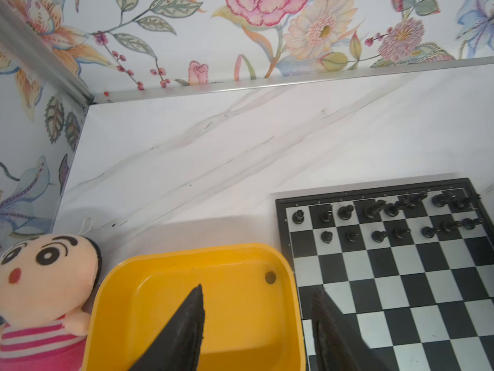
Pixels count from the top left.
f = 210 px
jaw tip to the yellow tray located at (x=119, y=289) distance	11.0 inches.
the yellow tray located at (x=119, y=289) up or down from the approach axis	Down.
